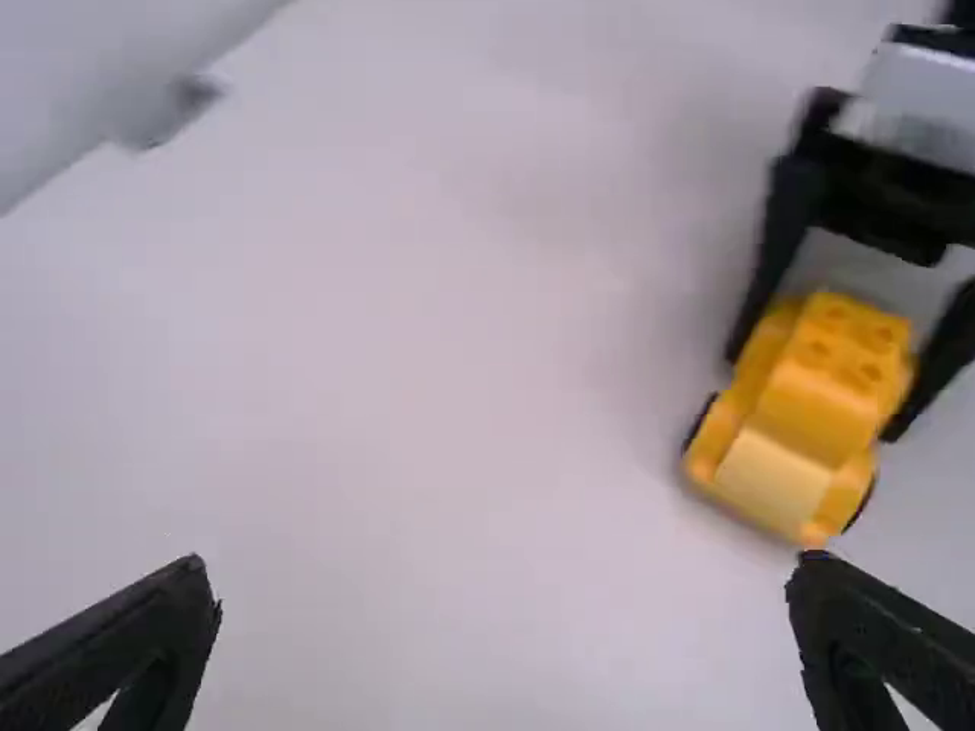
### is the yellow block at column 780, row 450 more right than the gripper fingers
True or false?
True

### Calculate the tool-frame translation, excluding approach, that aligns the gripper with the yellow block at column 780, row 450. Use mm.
Shift 93 millimetres right and 37 millimetres down.

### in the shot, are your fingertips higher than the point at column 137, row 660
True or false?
True.

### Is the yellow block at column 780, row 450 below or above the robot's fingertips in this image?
The yellow block at column 780, row 450 appears above the robot's fingertips in the image.

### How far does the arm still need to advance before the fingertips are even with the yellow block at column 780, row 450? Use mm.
Roughly 95 millimetres ahead of the tips.

